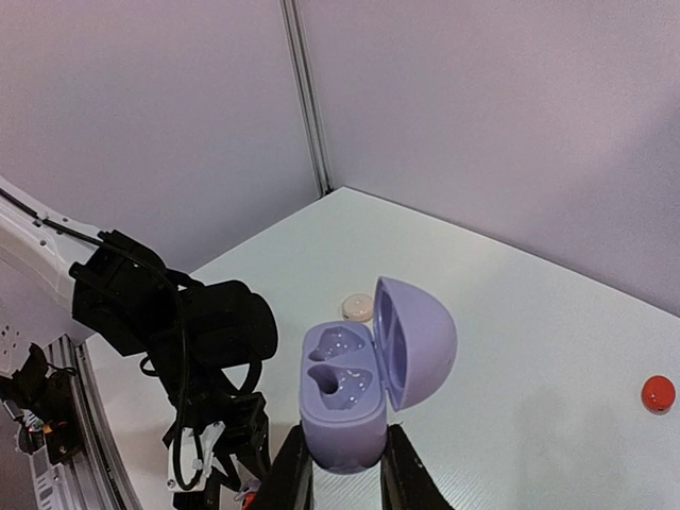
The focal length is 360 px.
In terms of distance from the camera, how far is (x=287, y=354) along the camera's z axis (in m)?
0.499

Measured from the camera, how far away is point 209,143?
713 mm

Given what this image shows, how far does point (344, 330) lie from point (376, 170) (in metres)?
0.724

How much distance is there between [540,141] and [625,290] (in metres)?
0.285

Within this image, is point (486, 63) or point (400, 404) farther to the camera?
point (486, 63)

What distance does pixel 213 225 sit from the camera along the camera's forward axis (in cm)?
78.6

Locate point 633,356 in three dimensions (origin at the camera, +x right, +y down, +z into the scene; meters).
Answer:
(0.400, 0.140, 0.370)

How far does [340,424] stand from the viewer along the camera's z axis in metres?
0.072

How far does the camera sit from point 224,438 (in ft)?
0.968

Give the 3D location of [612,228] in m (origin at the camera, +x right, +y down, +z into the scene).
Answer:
(0.416, -0.038, 0.449)

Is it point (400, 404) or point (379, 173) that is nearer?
point (400, 404)

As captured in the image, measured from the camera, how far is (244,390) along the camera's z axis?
339mm

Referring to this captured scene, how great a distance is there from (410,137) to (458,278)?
0.959 ft

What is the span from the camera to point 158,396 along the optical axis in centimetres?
45.9

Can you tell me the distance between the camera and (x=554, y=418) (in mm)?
342

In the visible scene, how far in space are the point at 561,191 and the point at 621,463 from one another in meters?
0.400

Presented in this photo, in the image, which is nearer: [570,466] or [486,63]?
[570,466]

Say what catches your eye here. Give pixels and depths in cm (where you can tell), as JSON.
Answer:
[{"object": "lavender charging case", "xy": [342, 402], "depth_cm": 7.9}, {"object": "small cream round case", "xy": [358, 308], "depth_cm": 54.4}, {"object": "red round case", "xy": [658, 393]}]
